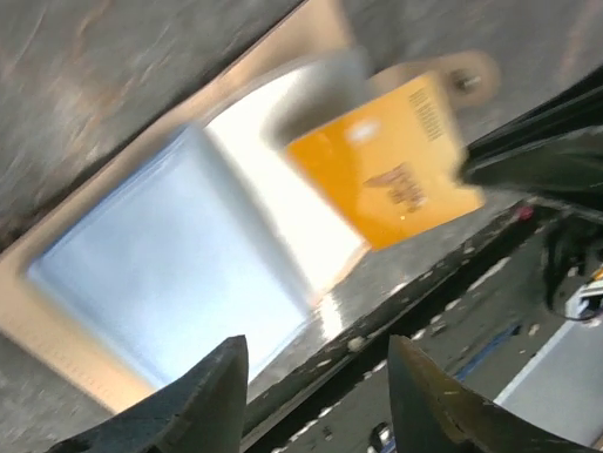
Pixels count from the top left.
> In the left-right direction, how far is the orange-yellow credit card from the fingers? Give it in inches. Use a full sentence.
The off-center distance of the orange-yellow credit card from the gripper centerline is 0.9 inches to the right.
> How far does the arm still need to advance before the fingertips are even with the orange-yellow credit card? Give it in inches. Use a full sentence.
To be level with the orange-yellow credit card, the gripper must still advance 2.8 inches.
